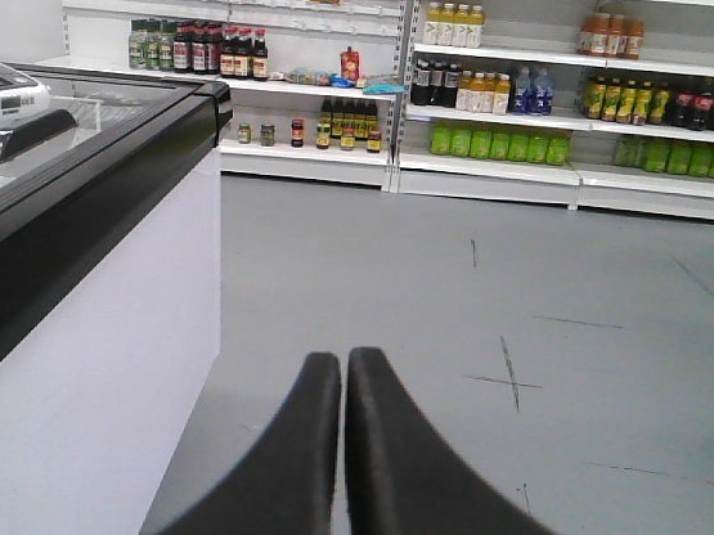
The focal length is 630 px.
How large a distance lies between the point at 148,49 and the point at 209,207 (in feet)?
8.149

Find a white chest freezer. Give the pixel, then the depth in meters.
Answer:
(90,326), 0.617 meters

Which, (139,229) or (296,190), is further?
(296,190)

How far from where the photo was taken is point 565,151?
3244 mm

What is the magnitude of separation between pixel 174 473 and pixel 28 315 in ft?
3.265

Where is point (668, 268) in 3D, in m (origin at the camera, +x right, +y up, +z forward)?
(1.246, 0.000, 2.608)

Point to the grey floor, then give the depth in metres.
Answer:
(616,340), 2.042 metres

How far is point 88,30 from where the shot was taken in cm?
328.4

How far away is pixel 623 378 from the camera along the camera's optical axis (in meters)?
1.850

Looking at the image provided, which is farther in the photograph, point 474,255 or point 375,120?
point 375,120

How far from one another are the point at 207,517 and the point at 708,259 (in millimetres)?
3053

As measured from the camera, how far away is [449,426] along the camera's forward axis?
159.7cm

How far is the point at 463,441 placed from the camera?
154.6 centimetres

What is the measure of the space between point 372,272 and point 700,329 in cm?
110.4

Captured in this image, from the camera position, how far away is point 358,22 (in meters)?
3.219

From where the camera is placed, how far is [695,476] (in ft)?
4.959

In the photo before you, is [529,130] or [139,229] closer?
[139,229]

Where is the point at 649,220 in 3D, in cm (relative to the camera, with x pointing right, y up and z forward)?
(140.4, 22.9, 311.5)

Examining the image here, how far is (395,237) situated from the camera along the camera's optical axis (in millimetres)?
2662
